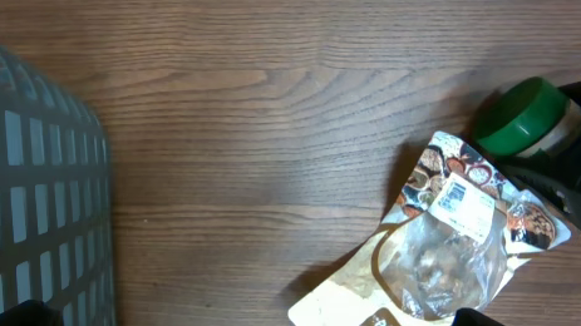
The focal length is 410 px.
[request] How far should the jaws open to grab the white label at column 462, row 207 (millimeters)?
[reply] Somewhere near 47 mm.
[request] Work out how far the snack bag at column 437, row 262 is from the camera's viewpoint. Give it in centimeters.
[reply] I'd say 34 cm.
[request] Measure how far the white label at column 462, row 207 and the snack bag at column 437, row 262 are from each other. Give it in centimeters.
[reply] That's roughly 5 cm.
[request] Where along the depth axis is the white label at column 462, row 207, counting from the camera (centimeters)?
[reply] Its depth is about 32 cm.
